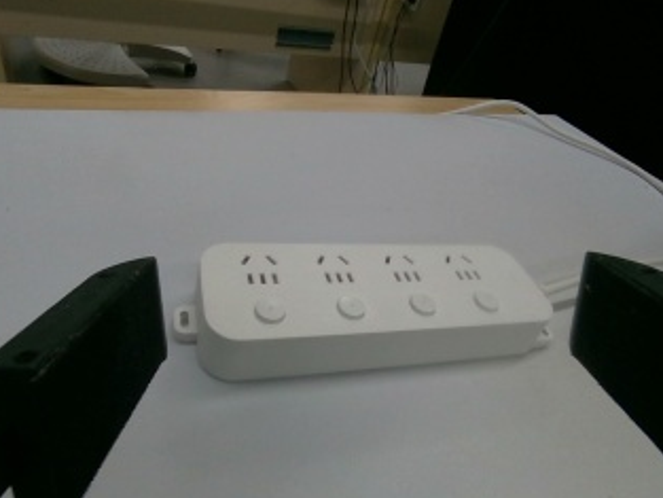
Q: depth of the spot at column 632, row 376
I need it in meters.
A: 0.082
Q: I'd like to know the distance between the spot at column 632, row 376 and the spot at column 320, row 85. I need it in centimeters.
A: 190.3
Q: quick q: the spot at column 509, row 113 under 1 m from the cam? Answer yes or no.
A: Yes.
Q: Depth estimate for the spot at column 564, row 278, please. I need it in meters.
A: 0.359
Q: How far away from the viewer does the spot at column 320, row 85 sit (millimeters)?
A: 1855
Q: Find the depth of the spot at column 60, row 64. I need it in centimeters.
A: 157.6
